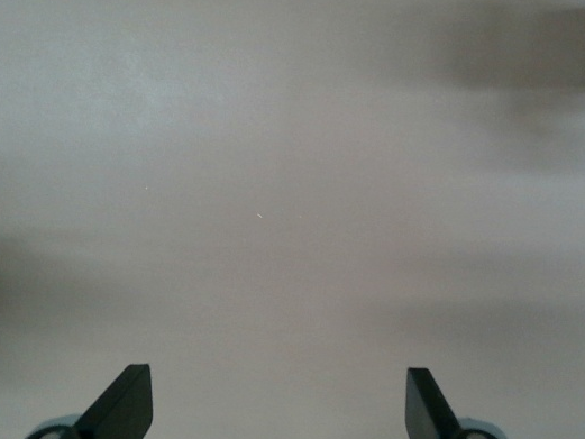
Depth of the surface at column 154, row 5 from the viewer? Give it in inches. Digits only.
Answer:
20.9
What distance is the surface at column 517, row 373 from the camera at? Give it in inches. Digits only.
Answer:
22.7
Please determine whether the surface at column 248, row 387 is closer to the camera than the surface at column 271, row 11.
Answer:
No.
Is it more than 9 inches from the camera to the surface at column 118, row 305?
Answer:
Yes.
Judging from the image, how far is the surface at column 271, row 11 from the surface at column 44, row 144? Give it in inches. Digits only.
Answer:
13.1
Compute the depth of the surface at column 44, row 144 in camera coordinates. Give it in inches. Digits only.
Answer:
22.3
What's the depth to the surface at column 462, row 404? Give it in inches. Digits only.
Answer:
23.1
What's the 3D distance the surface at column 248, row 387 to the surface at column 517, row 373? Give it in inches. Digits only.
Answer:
14.5
